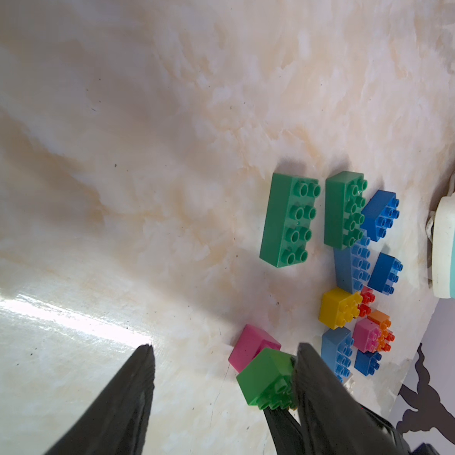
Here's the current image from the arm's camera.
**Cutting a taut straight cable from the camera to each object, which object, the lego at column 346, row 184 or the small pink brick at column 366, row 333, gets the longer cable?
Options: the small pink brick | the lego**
the small pink brick

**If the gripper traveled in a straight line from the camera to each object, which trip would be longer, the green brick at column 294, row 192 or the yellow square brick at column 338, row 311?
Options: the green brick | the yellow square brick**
the yellow square brick

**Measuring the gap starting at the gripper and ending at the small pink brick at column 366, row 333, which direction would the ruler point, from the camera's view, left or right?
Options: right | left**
right

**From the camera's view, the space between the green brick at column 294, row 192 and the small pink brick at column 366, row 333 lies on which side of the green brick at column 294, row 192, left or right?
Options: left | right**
right

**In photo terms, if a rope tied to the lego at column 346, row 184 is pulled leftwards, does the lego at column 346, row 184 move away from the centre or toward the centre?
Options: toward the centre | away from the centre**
toward the centre

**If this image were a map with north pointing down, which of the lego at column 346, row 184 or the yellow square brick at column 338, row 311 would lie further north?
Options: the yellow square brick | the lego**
the yellow square brick

